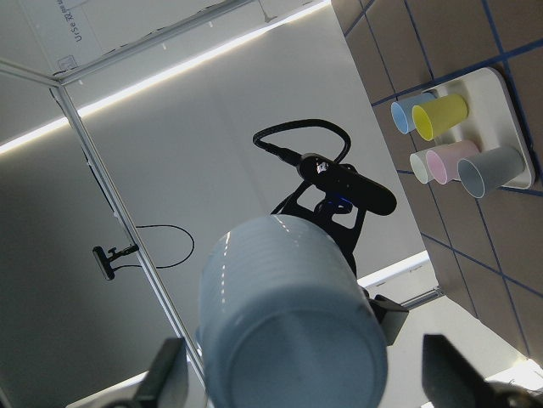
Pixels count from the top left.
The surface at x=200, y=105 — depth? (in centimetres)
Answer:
246 cm
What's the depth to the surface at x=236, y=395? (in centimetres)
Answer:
13 cm
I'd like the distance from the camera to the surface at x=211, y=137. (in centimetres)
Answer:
249 cm
